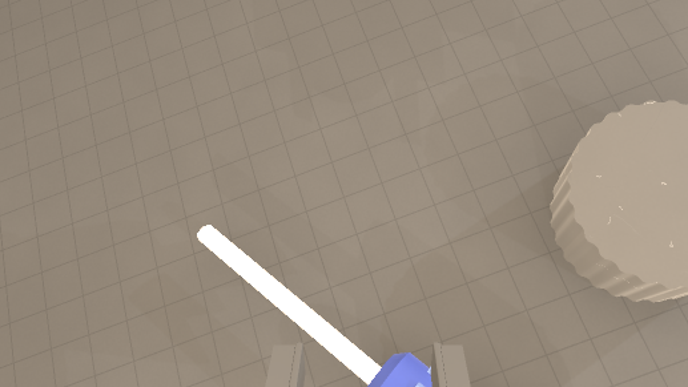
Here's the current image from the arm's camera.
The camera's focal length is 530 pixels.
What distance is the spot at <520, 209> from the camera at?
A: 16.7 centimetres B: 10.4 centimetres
A
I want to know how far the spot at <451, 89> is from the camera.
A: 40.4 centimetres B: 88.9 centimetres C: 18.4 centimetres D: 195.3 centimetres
C
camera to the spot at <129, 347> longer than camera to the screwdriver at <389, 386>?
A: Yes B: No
A
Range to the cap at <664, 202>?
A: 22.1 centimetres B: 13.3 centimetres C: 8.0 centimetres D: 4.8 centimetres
B
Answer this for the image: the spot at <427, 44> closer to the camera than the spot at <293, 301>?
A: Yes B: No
B
